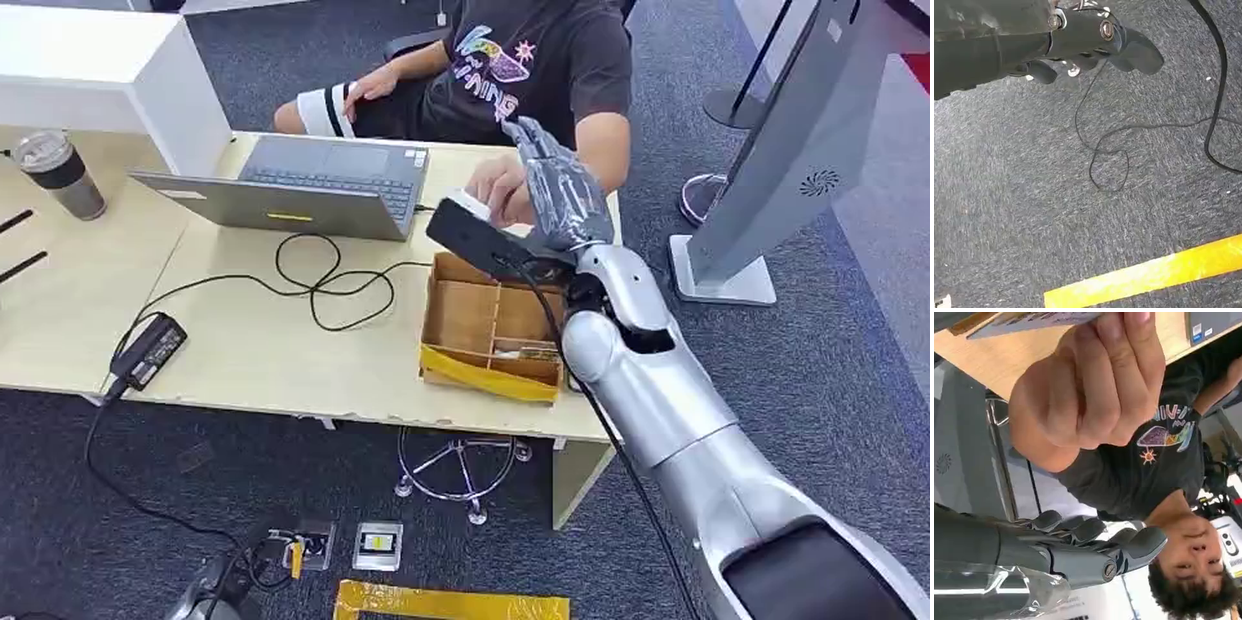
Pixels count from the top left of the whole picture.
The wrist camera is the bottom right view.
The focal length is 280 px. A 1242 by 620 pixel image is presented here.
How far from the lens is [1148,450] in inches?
29.21

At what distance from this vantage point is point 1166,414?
75.6 cm

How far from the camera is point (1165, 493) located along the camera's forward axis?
76.8cm

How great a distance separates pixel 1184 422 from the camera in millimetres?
781

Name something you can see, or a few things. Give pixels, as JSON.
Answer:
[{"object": "card", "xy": [1030, 320]}]

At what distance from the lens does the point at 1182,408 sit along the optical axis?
2.548ft

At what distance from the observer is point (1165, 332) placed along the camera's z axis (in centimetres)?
54.1

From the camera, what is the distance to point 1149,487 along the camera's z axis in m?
0.751

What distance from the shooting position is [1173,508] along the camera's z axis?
2.460 ft
